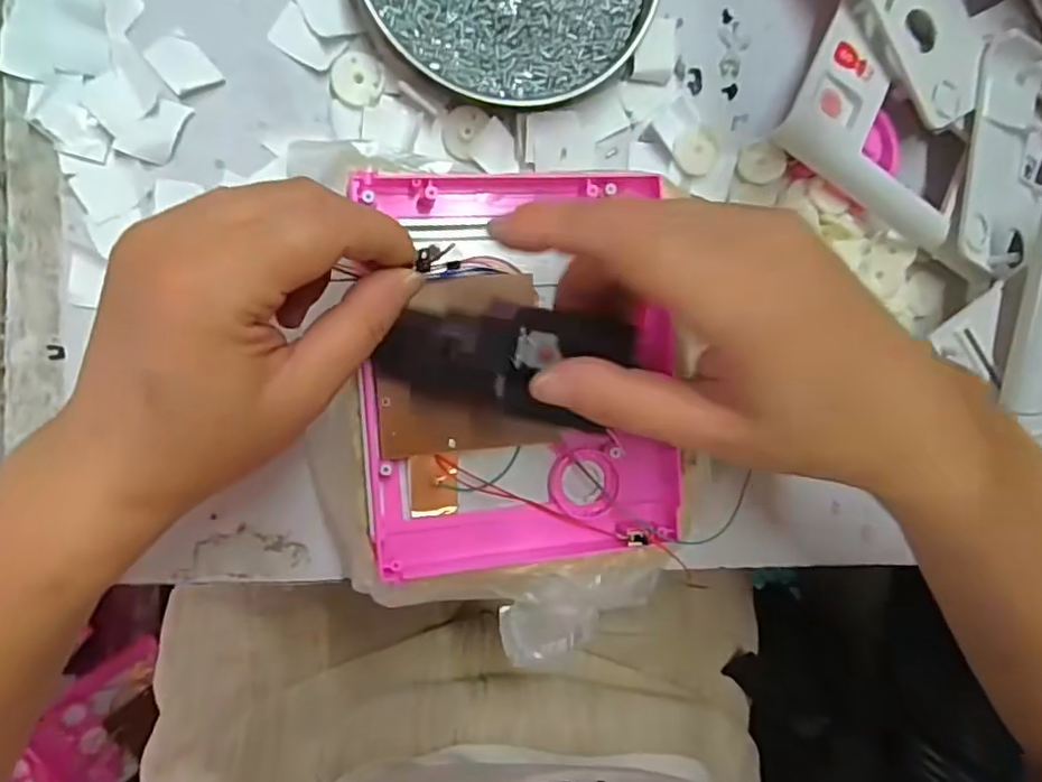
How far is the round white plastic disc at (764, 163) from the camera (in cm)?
33.3
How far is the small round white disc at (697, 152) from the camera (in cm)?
32.9
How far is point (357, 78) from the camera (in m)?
0.293
